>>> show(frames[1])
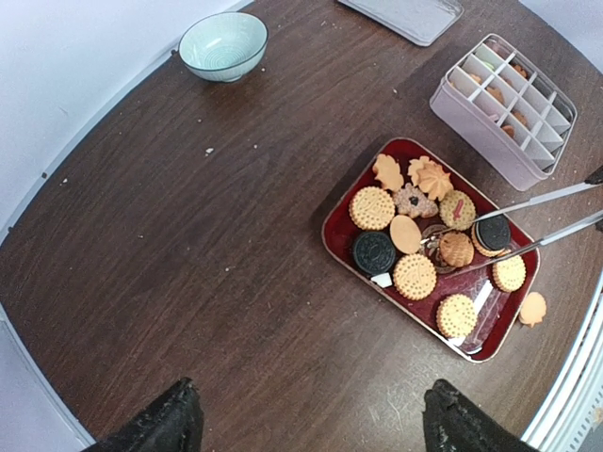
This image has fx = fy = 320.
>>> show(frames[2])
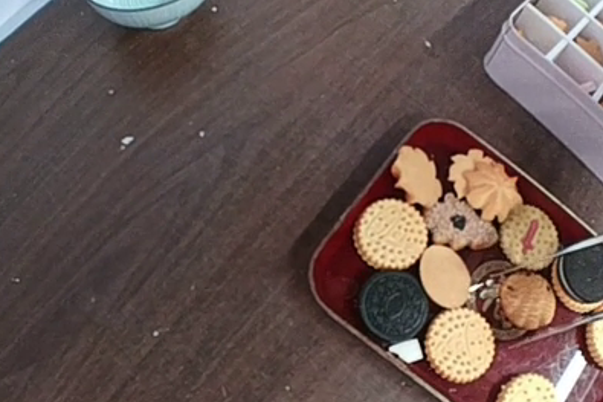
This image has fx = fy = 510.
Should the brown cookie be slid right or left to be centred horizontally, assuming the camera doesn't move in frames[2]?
left

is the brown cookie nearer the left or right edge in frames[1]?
right

